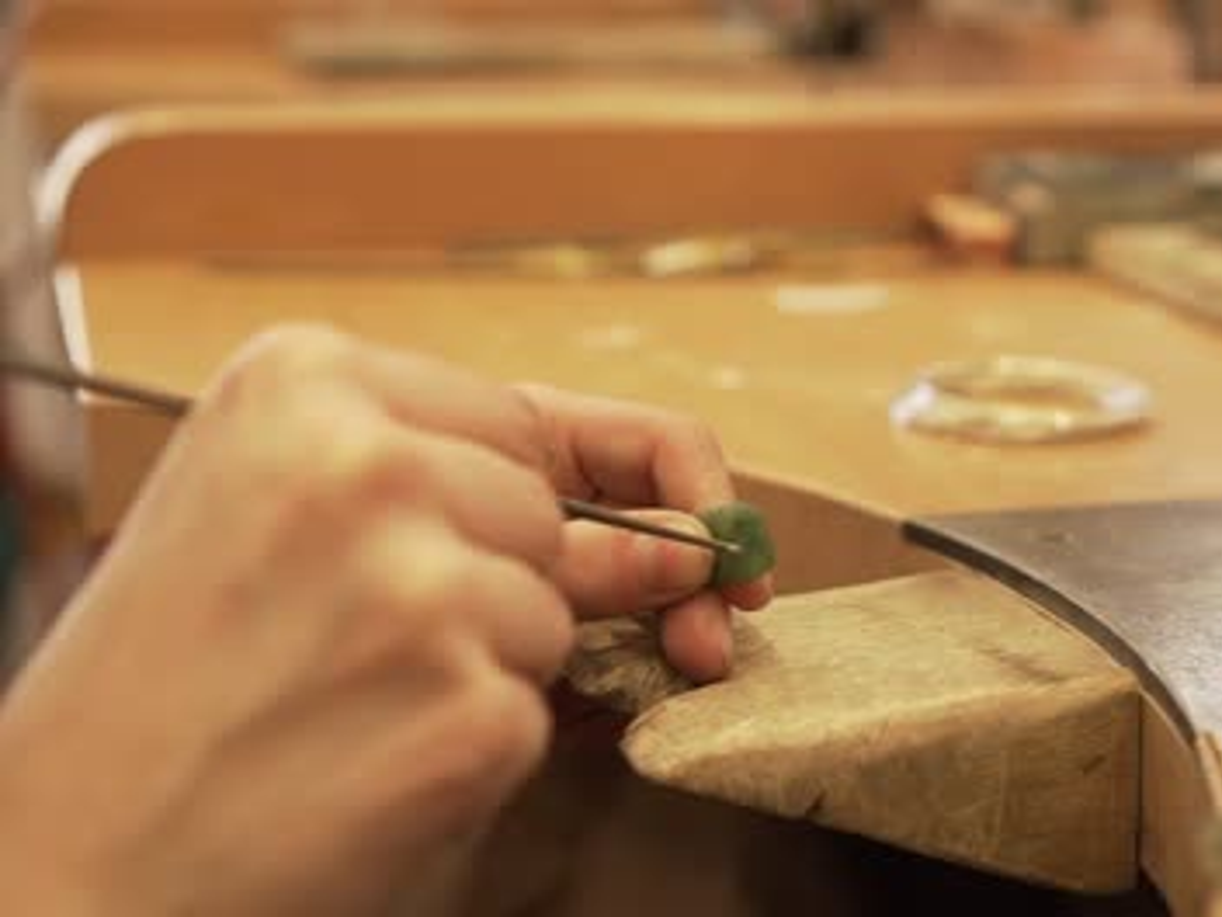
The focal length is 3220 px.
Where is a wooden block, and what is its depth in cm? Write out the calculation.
Location: (904, 727)
Edge pixels: (571, 672), (1133, 769)
Size in pixels = sqrt((1133 - 571)^2 + (769 - 672)^2) = 570 px
Physical size ≈ 10.5 cm
Distance = focal length * physical size / size in pixels = 3220 * 10.5 / 570 = 59.3 cm
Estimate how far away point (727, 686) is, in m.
0.598
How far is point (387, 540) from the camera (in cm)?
51.1
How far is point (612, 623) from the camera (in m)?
0.619
